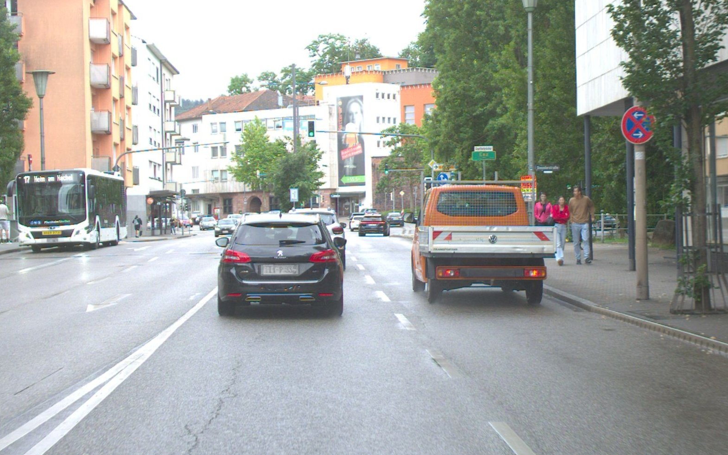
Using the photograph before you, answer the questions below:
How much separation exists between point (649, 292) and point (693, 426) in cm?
1631

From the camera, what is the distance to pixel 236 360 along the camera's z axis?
16.3 m

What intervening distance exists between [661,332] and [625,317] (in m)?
2.26

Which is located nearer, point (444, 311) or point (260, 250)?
point (260, 250)

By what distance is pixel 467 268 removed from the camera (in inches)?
977

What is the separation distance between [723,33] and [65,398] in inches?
478

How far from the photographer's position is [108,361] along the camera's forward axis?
1653 centimetres

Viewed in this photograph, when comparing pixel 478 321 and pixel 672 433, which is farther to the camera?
pixel 478 321

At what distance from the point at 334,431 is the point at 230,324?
34.1ft

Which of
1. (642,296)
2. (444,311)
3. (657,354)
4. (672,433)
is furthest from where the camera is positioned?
(642,296)

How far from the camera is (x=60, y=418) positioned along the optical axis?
11.8 m

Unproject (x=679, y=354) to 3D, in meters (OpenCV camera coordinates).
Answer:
(3.42, 1.37, 17.22)

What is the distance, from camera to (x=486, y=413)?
40.2ft

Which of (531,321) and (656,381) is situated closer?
(656,381)

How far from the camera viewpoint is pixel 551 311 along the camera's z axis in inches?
971

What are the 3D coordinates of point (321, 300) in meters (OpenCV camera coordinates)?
(-0.56, 0.97, 21.34)

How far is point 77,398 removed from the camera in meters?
13.3

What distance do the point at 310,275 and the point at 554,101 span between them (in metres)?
35.7

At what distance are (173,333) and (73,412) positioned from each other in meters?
7.61

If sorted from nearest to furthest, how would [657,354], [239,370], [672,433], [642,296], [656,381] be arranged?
[672,433] → [656,381] → [239,370] → [657,354] → [642,296]

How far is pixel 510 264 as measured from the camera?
86.8ft

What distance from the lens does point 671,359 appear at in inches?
655

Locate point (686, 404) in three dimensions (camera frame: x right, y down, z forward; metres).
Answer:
(2.55, 1.39, 12.58)
